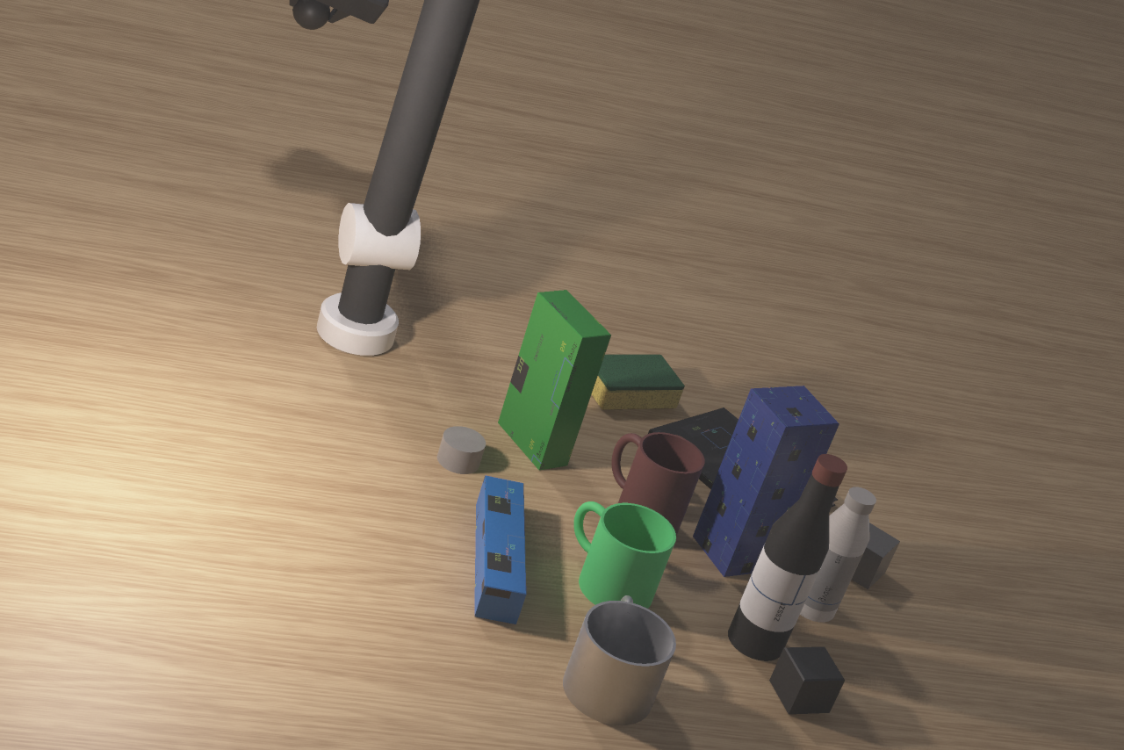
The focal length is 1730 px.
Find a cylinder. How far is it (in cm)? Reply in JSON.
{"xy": [461, 450], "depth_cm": 187.3}
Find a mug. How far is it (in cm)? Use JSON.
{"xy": [614, 678], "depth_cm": 158.9}
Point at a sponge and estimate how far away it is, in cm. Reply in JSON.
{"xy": [637, 383], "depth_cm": 208.1}
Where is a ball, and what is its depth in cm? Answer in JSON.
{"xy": [311, 14], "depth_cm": 231.9}
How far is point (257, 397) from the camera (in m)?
1.905
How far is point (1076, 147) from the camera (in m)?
3.343
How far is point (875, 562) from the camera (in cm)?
189.6
